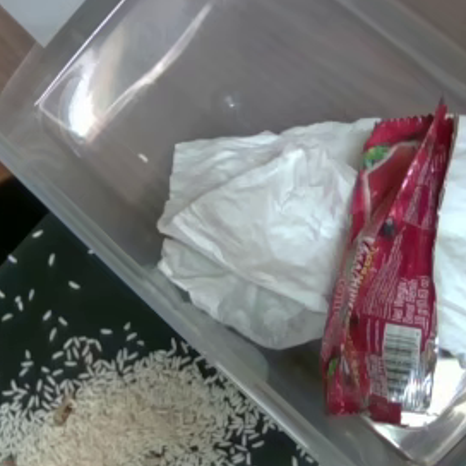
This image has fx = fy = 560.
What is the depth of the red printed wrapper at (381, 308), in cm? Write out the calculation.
True size ≈ 13.0 cm
Endpoints: (372, 417), (398, 118)
Apparent size = √((398 − 372)² + (417 − 118)²) = 300 px
Depth = focal length × true size / apparent size = 560 × 13.0 / 300 = 24.3 cm
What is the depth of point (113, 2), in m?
0.308
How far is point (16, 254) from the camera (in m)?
0.315
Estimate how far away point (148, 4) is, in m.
0.313
